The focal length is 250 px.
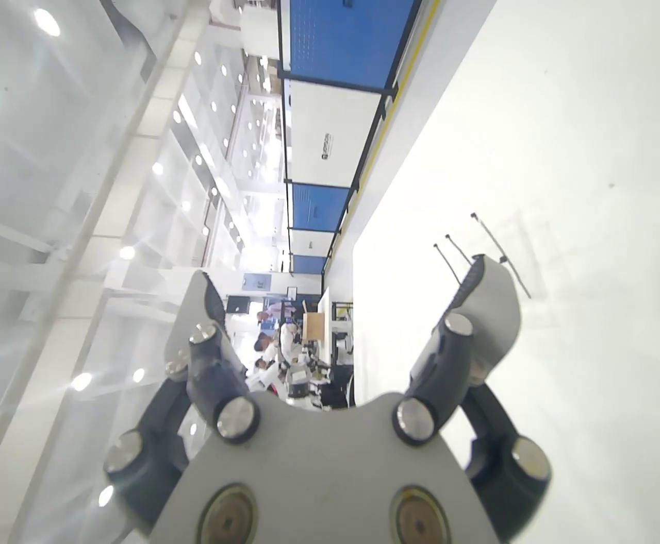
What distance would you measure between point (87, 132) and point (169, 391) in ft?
13.41

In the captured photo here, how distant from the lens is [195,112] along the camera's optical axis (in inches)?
152.66

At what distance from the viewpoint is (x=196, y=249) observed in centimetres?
475.7

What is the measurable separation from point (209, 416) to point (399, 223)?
0.53 meters

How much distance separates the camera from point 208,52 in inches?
159.39

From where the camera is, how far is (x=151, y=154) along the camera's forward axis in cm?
317.3

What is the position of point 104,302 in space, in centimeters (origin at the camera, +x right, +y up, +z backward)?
(-283.8, -52.8, -281.1)

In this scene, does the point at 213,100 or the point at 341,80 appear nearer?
the point at 341,80

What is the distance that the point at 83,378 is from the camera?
2.70 metres

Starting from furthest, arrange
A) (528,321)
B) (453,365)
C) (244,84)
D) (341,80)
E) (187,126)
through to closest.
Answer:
(244,84)
(187,126)
(341,80)
(528,321)
(453,365)

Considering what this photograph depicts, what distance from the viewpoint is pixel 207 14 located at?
12.088ft

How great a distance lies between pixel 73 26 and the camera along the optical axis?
7.577ft

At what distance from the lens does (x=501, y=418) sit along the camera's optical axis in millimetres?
73

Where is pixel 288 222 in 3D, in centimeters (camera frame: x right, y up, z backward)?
(-76.7, 65.4, -402.8)

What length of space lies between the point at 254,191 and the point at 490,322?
18.496 feet

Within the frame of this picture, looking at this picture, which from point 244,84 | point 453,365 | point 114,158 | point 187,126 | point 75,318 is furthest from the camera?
point 244,84

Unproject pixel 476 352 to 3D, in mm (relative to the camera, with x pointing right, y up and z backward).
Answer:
(47, -31, -77)

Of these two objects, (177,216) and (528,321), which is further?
(177,216)

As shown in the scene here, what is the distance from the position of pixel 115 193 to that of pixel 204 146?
181.3 cm

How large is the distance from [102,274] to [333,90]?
3409mm

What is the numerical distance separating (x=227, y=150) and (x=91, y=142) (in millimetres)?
2509

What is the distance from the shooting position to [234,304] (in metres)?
4.50

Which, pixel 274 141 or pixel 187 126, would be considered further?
pixel 274 141
